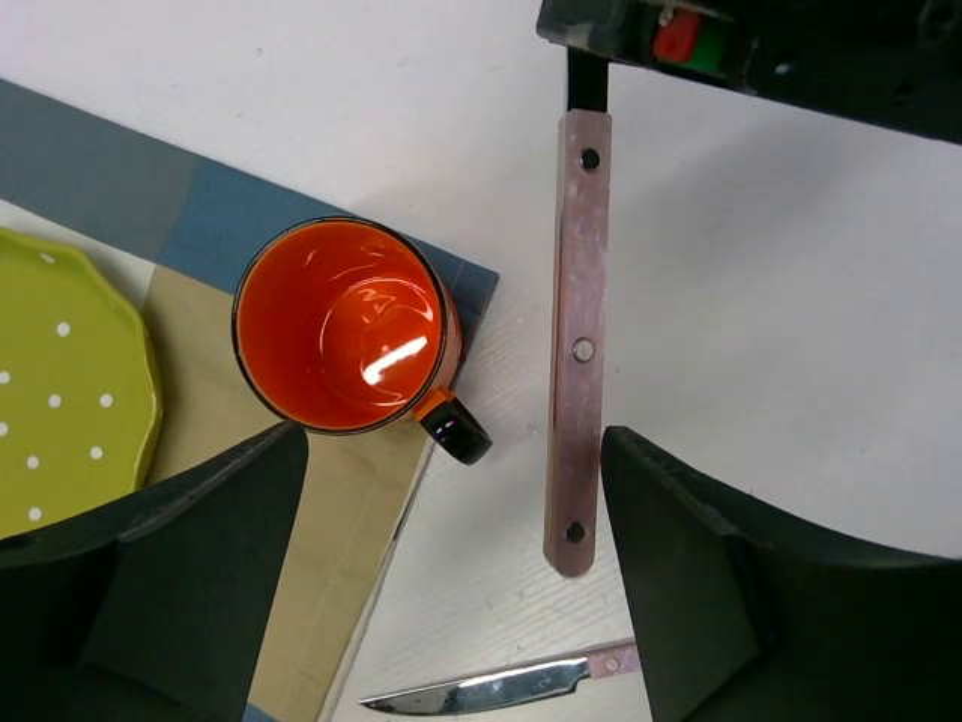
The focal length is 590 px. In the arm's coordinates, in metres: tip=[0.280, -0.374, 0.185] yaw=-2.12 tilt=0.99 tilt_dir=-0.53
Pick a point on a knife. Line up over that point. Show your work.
Knife: at (549, 677)
Where the gripper would land: (466, 436)
Offset right in the image ~ 0.040 m
Offset up in the image ~ -0.123 m
Image right, in the arm's axes = (cos(yaw), sin(yaw)) = (cos(-2.12), sin(-2.12)) = (-0.522, -0.853)
Image up, in the arm's axes = (-sin(yaw), cos(yaw)) = (0.853, -0.522)
Move = offset right * image right + offset up * image up = 0.040 * (-0.522, -0.853) + (-0.123) * (0.853, -0.522) = (-0.126, 0.030) m
Target = tip + move = (0.280, -0.374) + (-0.126, 0.030) = (0.154, -0.344) m
Length of the move = sqrt((-0.126)**2 + 0.030**2) = 0.130 m
Already lined up (within 0.02 m)? 0.130 >= 0.02, so no
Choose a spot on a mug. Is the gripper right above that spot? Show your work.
Mug: at (346, 327)
Where the gripper would land: (466, 436)
Offset right in the image ~ -0.067 m
Offset up in the image ~ 0.056 m
Image right, in the arm's axes = (cos(yaw), sin(yaw)) = (cos(-2.12), sin(-2.12)) = (-0.522, -0.853)
Image up, in the arm's axes = (-sin(yaw), cos(yaw)) = (0.853, -0.522)
Move = offset right * image right + offset up * image up = -0.067 * (-0.522, -0.853) + 0.056 * (0.853, -0.522) = (0.083, 0.028) m
Target = tip + move = (0.280, -0.374) + (0.083, 0.028) = (0.363, -0.346) m
Length of the move = sqrt(0.083**2 + 0.028**2) = 0.088 m
Lined up (within 0.02 m)? 0.088 >= 0.02, so no
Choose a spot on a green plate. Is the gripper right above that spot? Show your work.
Green plate: at (78, 372)
Where the gripper would land: (466, 436)
Offset right in the image ~ -0.216 m
Offset up in the image ~ 0.032 m
Image right, in the arm's axes = (cos(yaw), sin(yaw)) = (cos(-2.12), sin(-2.12)) = (-0.522, -0.853)
Image up, in the arm's axes = (-sin(yaw), cos(yaw)) = (0.853, -0.522)
Move = offset right * image right + offset up * image up = -0.216 * (-0.522, -0.853) + 0.032 * (0.853, -0.522) = (0.140, 0.168) m
Target = tip + move = (0.280, -0.374) + (0.140, 0.168) = (0.420, -0.206) m
Length of the move = sqrt(0.140**2 + 0.168**2) = 0.219 m
Lined up (within 0.02 m)? 0.219 >= 0.02, so no
